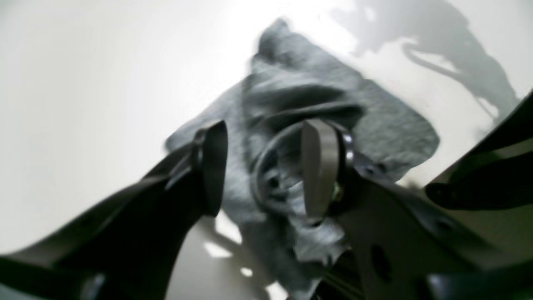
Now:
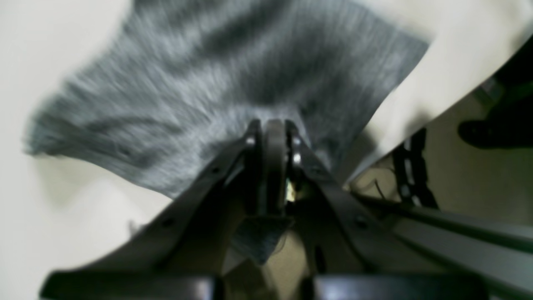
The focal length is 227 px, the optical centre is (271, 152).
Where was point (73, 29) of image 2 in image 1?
[136, 89]
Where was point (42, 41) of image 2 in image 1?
[106, 95]
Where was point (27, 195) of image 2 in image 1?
hidden
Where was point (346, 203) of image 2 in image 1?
on the gripper
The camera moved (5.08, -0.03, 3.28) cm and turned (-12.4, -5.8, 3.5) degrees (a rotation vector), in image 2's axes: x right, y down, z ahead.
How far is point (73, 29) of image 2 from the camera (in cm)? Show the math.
In image 1: (136, 89)
Lens distortion: small
Corrected for the turn = (136, 89) rotated by (12.4, 5.8, -3.5) degrees = (151, 45)
Shift in x = 151 − 73 = 78 px
Pixels from centre = 151 − 271 = -120 px
Depth = (focal length × move right − pixels from centre × move ahead) ÷ shift = (227 × 5.08 − (-120) × 3.28) ÷ 78 = (1153.16 − (-393.6)) ÷ 78 = 1546.76 ÷ 78 = 19.8 cm
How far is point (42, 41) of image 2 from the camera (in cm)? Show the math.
In image 1: (106, 95)
Lens distortion: too large to triangulate
Estimated depth ≈ 19.1 cm
